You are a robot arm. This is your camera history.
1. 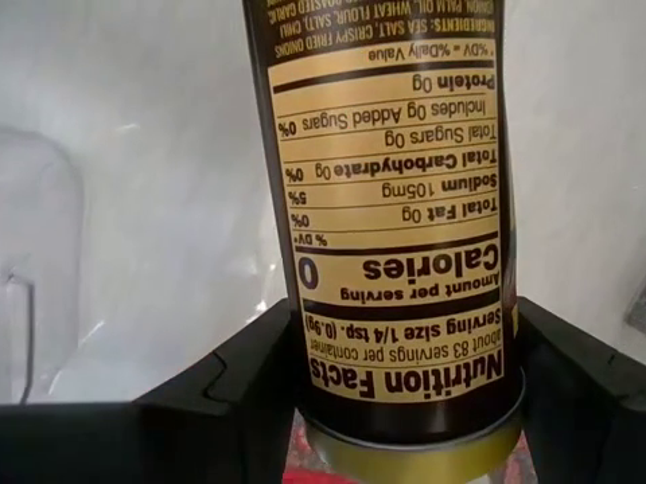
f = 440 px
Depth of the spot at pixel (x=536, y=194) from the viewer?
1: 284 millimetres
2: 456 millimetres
1
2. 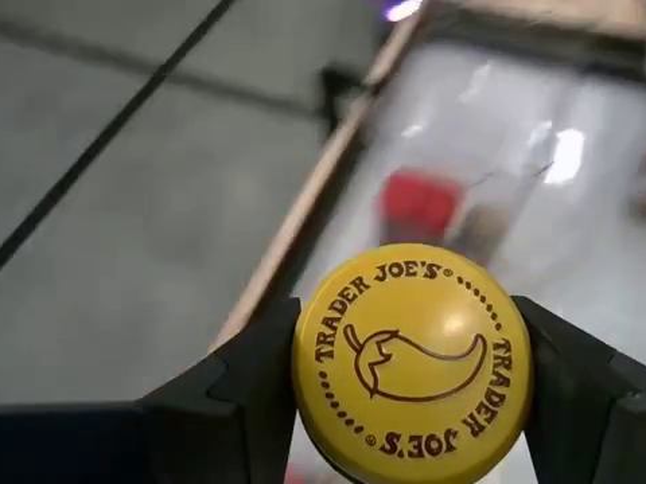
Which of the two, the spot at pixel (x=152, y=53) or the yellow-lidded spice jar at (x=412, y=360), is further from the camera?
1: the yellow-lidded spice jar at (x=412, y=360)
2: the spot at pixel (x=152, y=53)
2
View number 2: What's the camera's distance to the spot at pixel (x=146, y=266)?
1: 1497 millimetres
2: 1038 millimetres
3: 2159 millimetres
1
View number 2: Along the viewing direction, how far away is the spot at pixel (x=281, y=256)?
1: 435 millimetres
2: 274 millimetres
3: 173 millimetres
1
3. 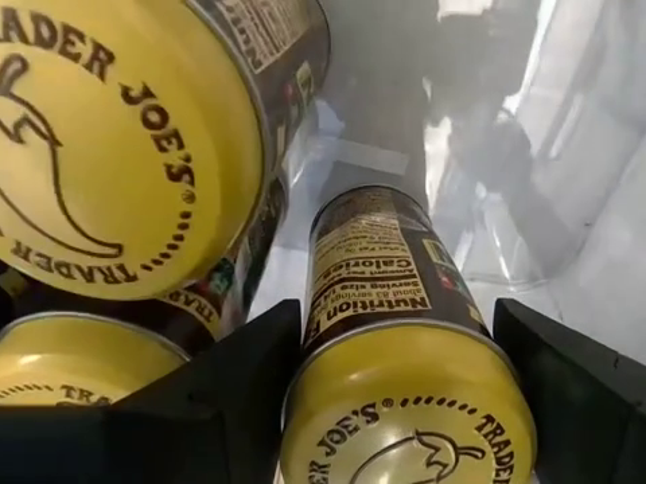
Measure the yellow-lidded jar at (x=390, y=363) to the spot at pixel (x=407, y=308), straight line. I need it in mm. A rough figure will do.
14 millimetres
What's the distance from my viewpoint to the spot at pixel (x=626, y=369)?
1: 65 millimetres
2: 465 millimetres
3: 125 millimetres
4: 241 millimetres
1
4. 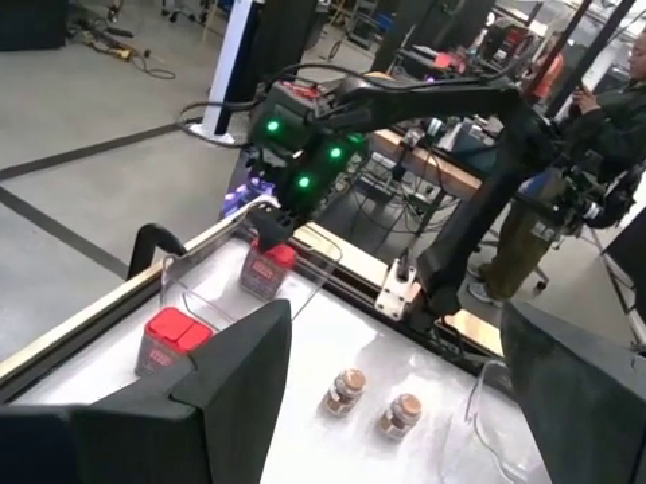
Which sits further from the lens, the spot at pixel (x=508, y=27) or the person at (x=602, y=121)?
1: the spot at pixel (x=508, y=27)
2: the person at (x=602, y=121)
1
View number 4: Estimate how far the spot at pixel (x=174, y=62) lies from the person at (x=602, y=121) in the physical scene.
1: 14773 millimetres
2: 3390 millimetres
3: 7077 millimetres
2
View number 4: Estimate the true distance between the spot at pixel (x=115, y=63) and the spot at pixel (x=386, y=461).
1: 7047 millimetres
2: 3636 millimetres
2
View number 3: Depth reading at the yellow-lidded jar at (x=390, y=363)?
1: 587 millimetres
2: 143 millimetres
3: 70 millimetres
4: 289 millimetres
3
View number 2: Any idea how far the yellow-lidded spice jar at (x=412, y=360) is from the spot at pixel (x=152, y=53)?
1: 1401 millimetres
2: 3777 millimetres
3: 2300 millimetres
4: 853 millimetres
3
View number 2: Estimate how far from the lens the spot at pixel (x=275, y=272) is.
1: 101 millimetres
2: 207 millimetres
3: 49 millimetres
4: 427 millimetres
4
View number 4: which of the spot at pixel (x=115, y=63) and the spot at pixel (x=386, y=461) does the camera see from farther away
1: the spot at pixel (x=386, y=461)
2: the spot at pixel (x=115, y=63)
2
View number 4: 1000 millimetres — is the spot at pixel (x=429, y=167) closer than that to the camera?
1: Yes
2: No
2
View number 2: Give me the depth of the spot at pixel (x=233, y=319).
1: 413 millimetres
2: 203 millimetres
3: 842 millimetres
1
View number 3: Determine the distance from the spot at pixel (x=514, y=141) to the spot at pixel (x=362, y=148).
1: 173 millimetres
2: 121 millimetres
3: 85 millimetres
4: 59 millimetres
4
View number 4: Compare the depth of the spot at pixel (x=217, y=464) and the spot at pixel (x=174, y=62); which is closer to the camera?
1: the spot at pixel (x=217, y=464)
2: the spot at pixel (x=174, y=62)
1
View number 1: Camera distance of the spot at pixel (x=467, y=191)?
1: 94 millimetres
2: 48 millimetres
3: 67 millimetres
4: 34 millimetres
3
